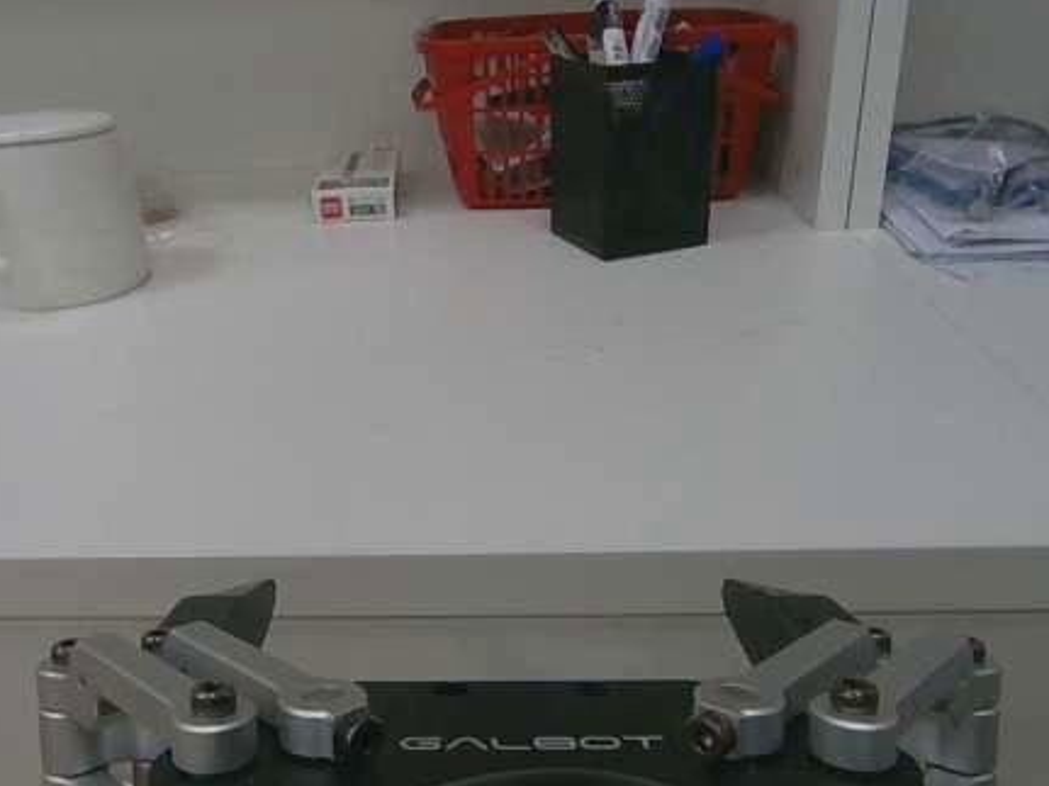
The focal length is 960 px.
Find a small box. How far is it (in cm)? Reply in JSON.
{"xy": [358, 193], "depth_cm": 65.0}
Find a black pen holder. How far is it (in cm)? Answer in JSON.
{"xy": [629, 122], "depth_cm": 52.8}
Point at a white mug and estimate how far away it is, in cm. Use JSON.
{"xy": [62, 200], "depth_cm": 50.4}
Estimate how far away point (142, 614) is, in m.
0.31
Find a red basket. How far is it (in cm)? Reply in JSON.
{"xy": [487, 62], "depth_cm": 60.6}
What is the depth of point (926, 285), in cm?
49.0
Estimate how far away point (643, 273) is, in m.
0.53
